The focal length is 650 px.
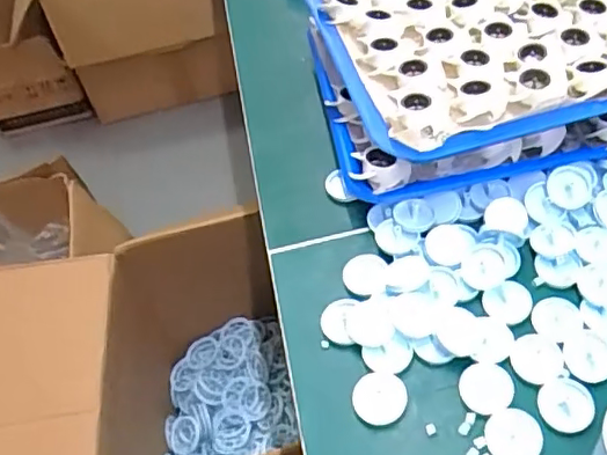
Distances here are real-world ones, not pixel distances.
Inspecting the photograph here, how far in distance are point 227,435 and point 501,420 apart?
2.424 feet

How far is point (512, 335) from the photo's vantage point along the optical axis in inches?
16.04

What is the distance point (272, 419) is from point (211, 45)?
81.5 centimetres

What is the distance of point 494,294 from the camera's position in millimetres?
428

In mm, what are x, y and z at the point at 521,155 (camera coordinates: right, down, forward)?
(164, -54, 477)

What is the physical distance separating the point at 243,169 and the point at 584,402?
141.1cm

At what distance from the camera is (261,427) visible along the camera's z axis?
1.04 m

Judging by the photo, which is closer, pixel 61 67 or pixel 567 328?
pixel 567 328

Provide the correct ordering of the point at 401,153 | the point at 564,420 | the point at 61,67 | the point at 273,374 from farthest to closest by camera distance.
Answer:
1. the point at 61,67
2. the point at 273,374
3. the point at 401,153
4. the point at 564,420

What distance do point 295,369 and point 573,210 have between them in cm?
22.1

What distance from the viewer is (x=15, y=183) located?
105.7 centimetres

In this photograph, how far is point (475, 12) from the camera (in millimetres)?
504

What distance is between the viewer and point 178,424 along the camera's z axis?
1065 millimetres

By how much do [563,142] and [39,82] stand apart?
1422mm

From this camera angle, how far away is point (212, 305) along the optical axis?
3.686 feet

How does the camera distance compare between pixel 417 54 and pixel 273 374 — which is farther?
pixel 273 374

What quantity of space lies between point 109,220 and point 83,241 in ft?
0.17

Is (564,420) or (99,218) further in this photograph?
(99,218)

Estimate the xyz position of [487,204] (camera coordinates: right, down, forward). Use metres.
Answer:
(0.136, -0.017, 0.472)

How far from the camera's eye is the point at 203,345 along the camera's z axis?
3.728ft

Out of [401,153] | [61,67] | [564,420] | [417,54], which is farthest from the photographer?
[61,67]

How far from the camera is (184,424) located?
106.2cm

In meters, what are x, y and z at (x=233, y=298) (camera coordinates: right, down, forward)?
(-0.113, 0.115, 1.111)
